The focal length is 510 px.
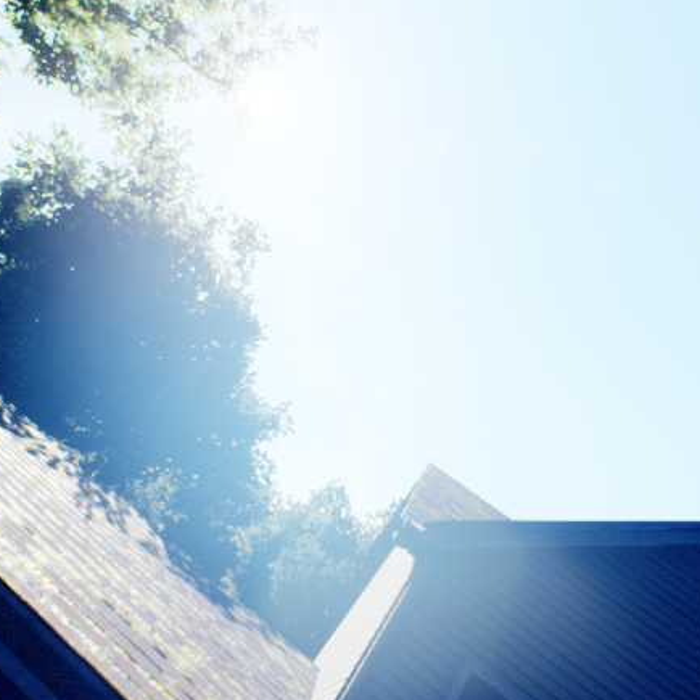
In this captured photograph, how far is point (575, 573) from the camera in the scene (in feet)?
23.6

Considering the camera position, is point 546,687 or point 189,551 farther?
point 189,551

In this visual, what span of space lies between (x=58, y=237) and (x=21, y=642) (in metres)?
27.8

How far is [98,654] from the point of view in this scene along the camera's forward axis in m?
4.58

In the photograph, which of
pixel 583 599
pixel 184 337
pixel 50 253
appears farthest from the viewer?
pixel 184 337

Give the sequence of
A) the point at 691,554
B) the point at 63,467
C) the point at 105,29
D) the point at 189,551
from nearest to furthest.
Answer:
the point at 691,554, the point at 63,467, the point at 105,29, the point at 189,551

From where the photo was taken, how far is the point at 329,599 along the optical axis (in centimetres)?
3439

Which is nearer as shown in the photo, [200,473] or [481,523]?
[481,523]

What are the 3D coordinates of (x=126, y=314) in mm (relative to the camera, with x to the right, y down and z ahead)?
(-15197, -2327, 34575)

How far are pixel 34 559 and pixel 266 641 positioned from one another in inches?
206

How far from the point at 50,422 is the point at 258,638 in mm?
30701

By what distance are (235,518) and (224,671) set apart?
63.3m

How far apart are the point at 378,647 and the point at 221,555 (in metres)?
65.2

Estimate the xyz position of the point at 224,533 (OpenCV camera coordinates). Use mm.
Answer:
(-15554, 22690, 61983)

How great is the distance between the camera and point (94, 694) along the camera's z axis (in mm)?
5267

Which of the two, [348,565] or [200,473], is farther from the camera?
[200,473]

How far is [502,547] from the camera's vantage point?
269 inches

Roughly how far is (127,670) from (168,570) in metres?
4.39

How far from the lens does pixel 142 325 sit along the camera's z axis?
1311 inches

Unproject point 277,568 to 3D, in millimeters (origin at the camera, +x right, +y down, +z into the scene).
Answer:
(-5212, 15638, 35821)

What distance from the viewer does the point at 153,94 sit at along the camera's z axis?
12272mm

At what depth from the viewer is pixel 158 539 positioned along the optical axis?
34.3ft

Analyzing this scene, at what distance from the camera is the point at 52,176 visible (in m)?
28.7
